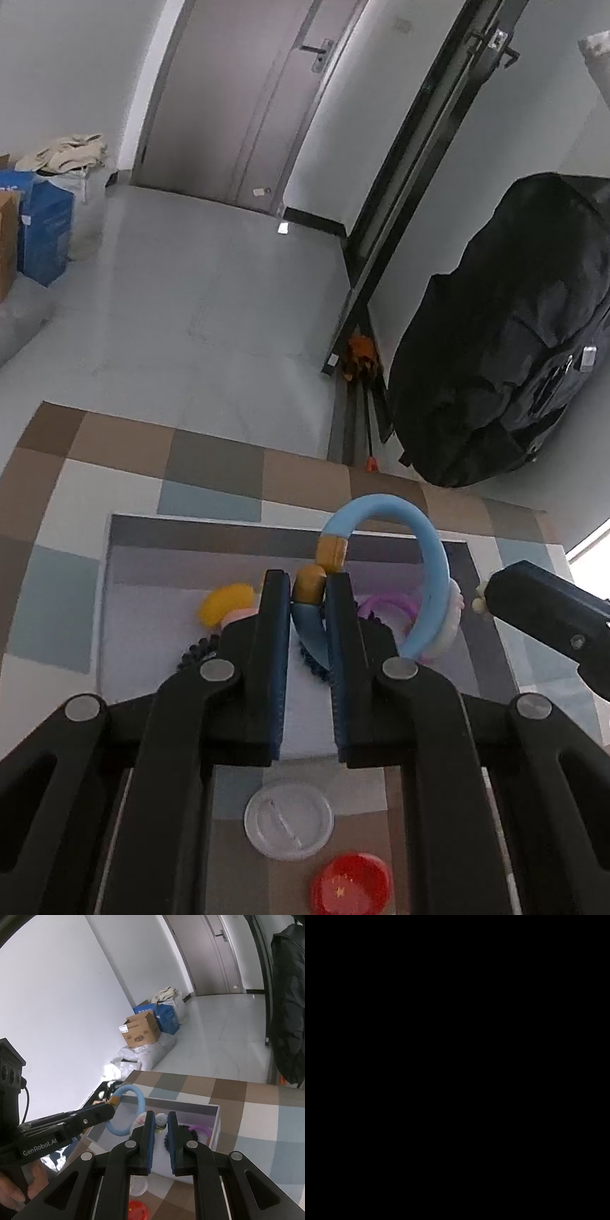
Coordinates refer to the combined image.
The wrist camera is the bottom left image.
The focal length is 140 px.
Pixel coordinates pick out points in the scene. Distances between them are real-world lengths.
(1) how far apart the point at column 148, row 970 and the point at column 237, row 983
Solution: Just about 135.7 centimeters.
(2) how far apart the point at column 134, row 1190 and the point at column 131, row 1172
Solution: Just about 15.8 centimeters.
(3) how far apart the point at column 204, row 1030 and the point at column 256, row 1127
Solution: Just about 121.8 centimeters.
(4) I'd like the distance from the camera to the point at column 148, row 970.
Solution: About 141.6 centimeters from the camera.
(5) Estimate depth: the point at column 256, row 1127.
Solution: I'd say 15.9 centimeters.
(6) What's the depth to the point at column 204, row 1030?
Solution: It's roughly 125.1 centimeters from the lens.
